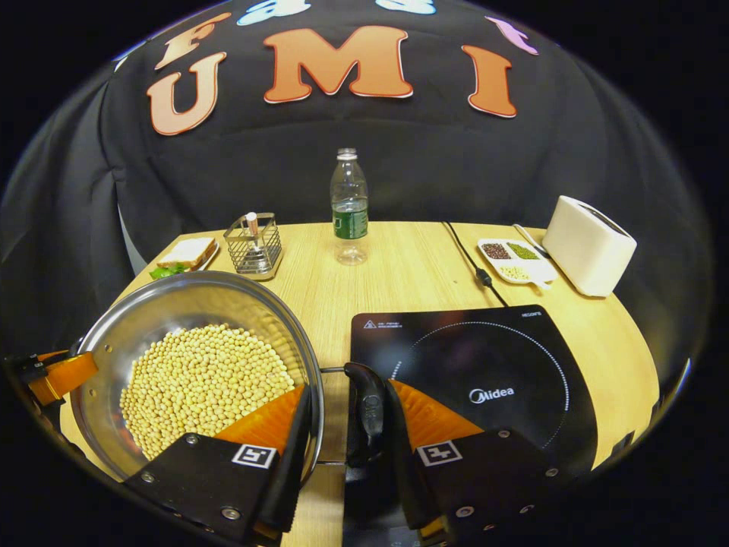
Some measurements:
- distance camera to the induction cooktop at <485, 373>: 20 cm
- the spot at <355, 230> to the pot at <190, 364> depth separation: 22 cm
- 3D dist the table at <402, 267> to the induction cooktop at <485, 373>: 28 cm
